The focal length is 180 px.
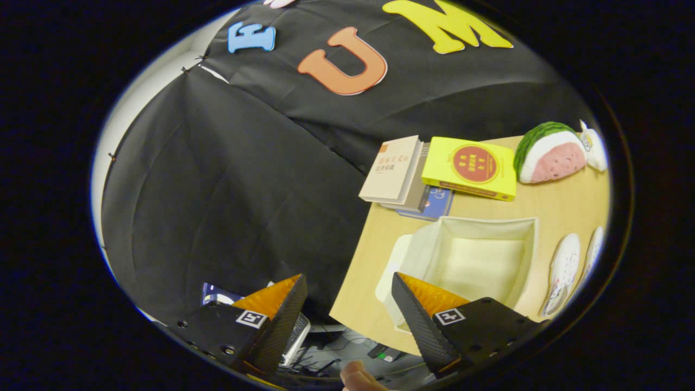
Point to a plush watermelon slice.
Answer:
(551,152)

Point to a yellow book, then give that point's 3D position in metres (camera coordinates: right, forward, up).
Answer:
(469, 168), at (0.315, 0.386, 0.097)

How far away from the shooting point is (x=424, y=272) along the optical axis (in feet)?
0.91

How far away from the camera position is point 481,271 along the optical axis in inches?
11.44

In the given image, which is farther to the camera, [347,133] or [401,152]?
[347,133]

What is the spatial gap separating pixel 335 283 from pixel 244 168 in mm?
942

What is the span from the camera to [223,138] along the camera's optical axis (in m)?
0.63

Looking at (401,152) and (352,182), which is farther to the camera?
(352,182)

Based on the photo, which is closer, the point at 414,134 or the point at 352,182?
the point at 414,134

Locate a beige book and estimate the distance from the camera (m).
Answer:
(392,169), 0.548 m

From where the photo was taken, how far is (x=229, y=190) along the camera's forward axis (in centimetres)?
69.0

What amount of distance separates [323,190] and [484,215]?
2.472 ft

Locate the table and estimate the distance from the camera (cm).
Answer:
(374, 239), 59.1 cm

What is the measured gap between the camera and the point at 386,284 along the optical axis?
454 mm

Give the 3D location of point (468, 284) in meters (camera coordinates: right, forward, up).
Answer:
(0.271, 0.291, -0.227)

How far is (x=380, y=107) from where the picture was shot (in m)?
0.59

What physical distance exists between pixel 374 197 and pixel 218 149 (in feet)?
2.55

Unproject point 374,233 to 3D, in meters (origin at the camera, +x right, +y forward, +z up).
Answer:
(0.079, 0.607, -0.135)

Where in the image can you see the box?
(478, 260)

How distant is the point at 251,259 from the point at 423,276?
85.7 cm

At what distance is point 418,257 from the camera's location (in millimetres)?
335

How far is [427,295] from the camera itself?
9.9 cm
